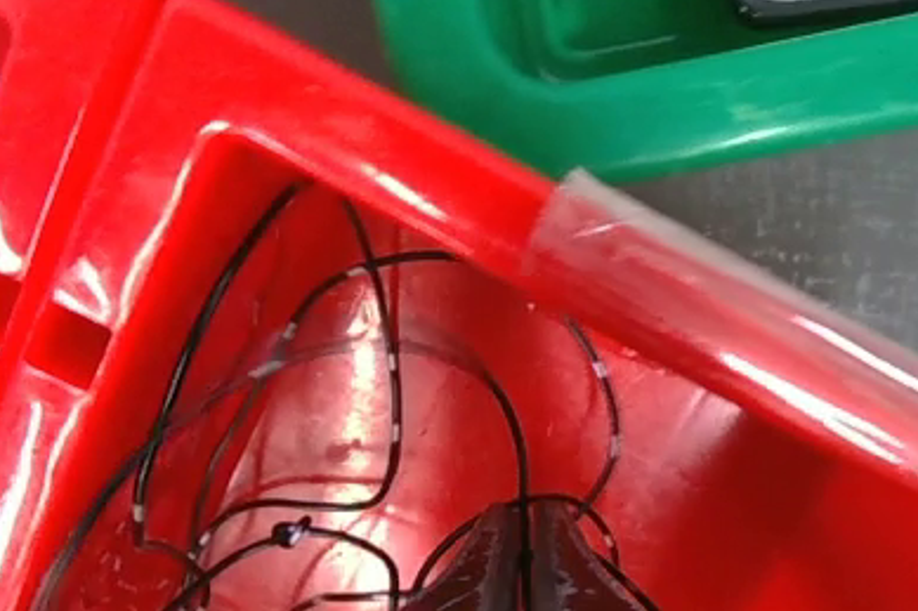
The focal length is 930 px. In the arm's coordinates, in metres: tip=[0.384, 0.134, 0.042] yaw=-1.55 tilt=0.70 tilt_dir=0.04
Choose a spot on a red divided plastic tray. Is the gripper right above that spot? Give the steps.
Red divided plastic tray: at (820, 506)
Where the gripper would land: (529, 487)
Gap right in the image ≈ 0.051 m
Gap up in the image ≈ -0.001 m
Image right, in the arm's axes = (cos(yaw), sin(yaw)) = (cos(-1.55), sin(-1.55)) = (0.021, -1.000)
Image up, in the arm's axes = (-sin(yaw), cos(yaw)) = (1.000, 0.021)
Move = gap right × image right + gap up × image up = 0.051 × (0.021, -1.000) + (-0.001) × (1.000, 0.021) = (0.000, -0.051) m
Target = tip + move = (0.384, 0.134) + (0.000, -0.051) = (0.384, 0.083) m
Length of the move = √(0.000² + (-0.051)²) = 0.051 m
Lined up (within 0.02 m)? 0.051 ≥ 0.02, so no
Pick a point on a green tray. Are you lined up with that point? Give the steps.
Green tray: at (558, 12)
Where the gripper would land: (529, 487)
Gap right in the image ≈ 0.004 m
Gap up in the image ≈ 0.082 m
Image right, in the arm's axes = (cos(yaw), sin(yaw)) = (cos(-1.55), sin(-1.55)) = (0.021, -1.000)
Image up, in the arm's axes = (-sin(yaw), cos(yaw)) = (1.000, 0.021)
Move = gap right × image right + gap up × image up = 0.004 × (0.021, -1.000) + 0.082 × (1.000, 0.021) = (0.082, -0.002) m
Target = tip + move = (0.384, 0.134) + (0.082, -0.002) = (0.466, 0.132) m
Length of the move = √(0.082² + (-0.002)²) = 0.082 m
Lined up (within 0.02 m)? 0.082 ≥ 0.02, so no
